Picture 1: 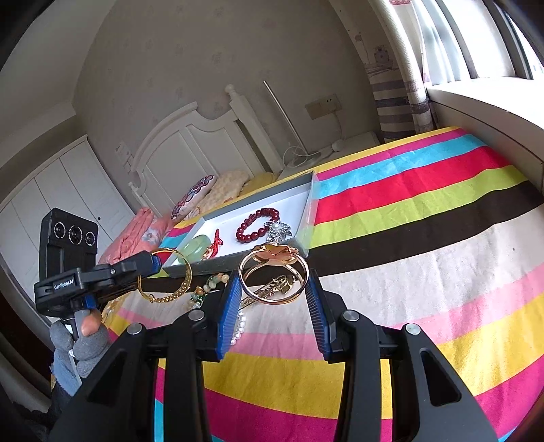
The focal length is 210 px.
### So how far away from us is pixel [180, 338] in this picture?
Around 0.06 m

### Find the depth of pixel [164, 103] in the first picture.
Around 1.12 m

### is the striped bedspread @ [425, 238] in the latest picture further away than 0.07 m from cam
Yes

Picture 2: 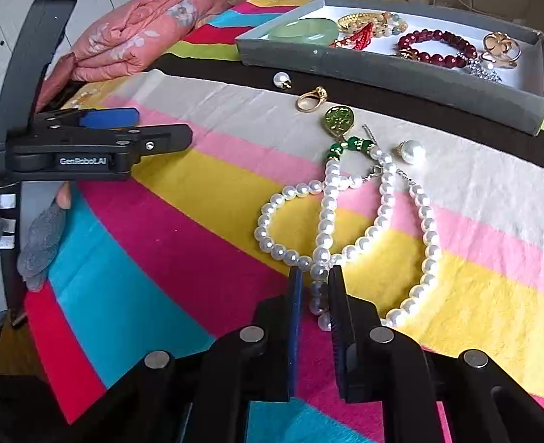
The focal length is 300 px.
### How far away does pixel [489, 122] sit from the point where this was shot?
Around 0.16 m

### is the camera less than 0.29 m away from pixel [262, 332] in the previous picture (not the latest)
Yes

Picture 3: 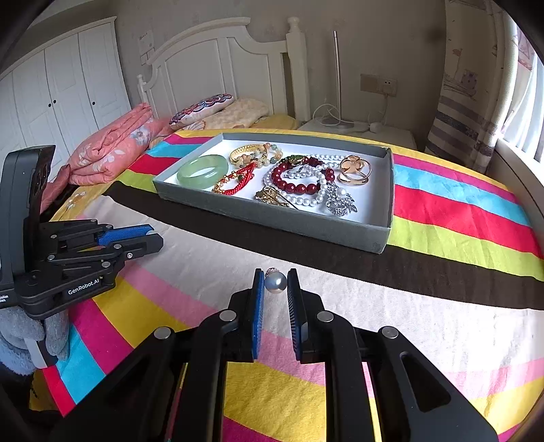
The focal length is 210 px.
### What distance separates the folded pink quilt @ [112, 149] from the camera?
Around 0.80 m

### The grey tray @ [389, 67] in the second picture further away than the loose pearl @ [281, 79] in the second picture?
No

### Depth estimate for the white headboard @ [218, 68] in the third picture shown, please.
Around 0.98 m

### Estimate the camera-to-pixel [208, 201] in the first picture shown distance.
Around 1.04 m

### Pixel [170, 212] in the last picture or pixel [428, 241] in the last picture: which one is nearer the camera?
Pixel [428, 241] in the last picture

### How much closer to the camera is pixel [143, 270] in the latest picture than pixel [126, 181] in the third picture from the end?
1.61 m

